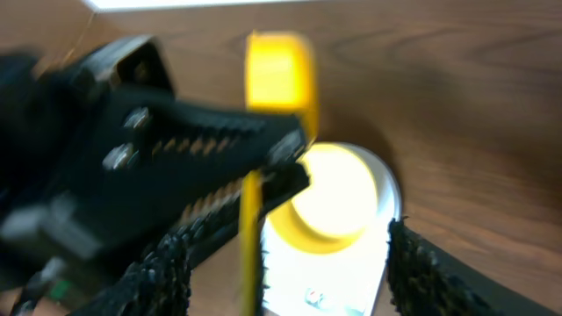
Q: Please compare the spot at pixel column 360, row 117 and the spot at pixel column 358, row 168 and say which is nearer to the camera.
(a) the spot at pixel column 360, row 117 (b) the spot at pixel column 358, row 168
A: (b) the spot at pixel column 358, row 168
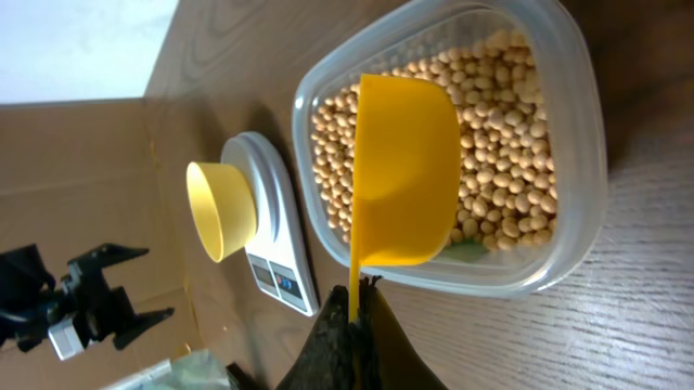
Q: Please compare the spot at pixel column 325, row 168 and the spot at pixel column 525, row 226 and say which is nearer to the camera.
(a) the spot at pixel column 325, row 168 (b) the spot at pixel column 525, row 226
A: (b) the spot at pixel column 525, row 226
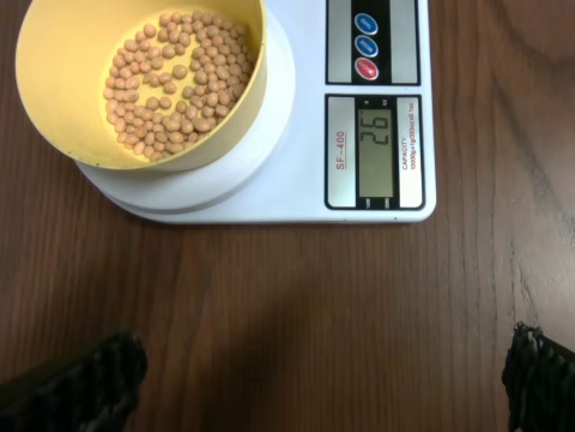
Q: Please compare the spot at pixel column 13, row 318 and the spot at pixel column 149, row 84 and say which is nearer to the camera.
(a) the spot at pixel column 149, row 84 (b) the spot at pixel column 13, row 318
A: (a) the spot at pixel column 149, row 84
